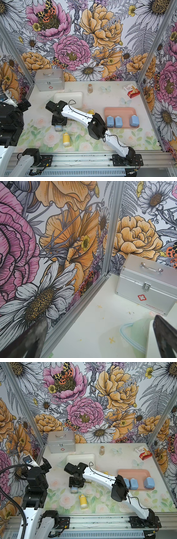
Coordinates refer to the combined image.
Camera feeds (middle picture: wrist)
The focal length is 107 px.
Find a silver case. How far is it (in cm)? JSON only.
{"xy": [149, 283], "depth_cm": 46.0}
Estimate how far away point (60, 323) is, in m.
0.461
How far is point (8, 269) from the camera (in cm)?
22.4
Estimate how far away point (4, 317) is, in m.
0.249
